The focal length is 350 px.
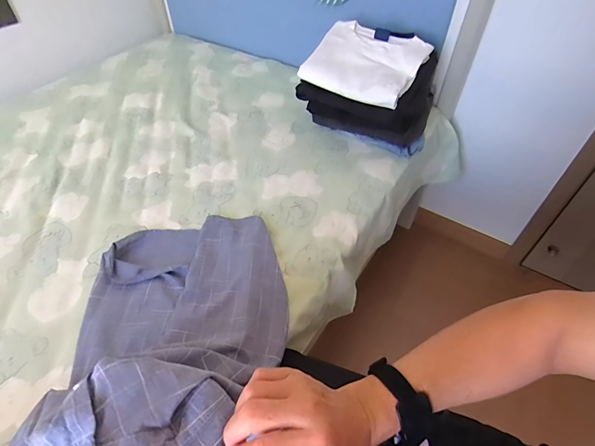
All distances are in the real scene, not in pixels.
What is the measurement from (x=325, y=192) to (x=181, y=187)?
354 mm

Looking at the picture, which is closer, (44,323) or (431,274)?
(44,323)

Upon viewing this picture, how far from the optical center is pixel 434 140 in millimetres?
1115

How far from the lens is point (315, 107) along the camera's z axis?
3.095 ft

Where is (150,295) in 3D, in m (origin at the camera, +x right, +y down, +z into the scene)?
(-0.268, 0.133, 0.646)

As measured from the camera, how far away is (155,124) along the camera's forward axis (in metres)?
1.041

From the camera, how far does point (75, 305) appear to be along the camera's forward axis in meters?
0.651

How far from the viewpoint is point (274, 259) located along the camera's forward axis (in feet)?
2.254

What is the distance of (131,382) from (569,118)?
1315 mm

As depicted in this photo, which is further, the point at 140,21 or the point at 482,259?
the point at 140,21

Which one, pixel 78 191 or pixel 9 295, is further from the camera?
pixel 78 191

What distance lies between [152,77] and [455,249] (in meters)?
1.366

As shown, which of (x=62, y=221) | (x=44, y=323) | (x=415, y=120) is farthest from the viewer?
(x=415, y=120)

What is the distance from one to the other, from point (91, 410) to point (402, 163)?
0.844 m

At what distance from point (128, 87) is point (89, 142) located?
326 millimetres

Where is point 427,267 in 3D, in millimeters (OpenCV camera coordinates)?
(594, 202, 1620)

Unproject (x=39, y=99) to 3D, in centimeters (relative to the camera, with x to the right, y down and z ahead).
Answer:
(-81.8, -39.2, 112.4)

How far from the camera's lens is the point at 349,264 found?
81.0cm

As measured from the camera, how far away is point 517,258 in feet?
4.649

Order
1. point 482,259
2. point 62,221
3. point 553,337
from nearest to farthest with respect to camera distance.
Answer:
point 553,337
point 62,221
point 482,259

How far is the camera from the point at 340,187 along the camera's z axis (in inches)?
33.09

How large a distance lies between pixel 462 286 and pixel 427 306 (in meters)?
0.189

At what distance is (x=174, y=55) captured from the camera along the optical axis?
131.9cm
